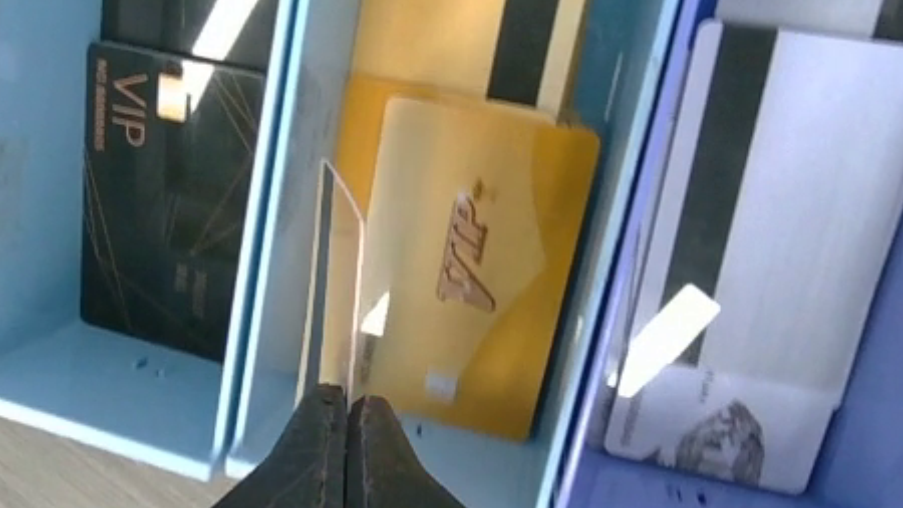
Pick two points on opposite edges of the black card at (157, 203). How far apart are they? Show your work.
Actual size ≈ 8.2 cm
Edge pixels: (138, 336), (179, 58)
Size in pixels = √((179 - 138)² + (336 - 58)²) = 281 px
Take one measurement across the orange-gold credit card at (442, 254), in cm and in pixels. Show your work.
Actual size ≈ 8.5 cm
Edge pixels: (406, 410), (478, 101)
Size in pixels = √((478 - 406)² + (410 - 101)²) = 317 px
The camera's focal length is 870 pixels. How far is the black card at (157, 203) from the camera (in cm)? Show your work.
Depth = focal length · actual size / size in pixels = 870 · 8.2 / 281 = 25.4 cm
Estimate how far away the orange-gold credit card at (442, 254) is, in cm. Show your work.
Depth = focal length · actual size / size in pixels = 870 · 8.5 / 317 = 23.3 cm
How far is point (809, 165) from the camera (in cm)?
21.0
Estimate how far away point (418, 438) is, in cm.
23.1
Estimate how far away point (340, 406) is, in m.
0.127
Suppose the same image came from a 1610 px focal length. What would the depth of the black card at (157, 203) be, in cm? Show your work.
Depth = focal length · actual size / size in pixels = 1610 · 8.2 / 281 = 47.0 cm
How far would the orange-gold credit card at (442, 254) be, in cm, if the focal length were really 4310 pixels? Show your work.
Depth = focal length · actual size / size in pixels = 4310 · 8.5 / 317 = 115.6 cm
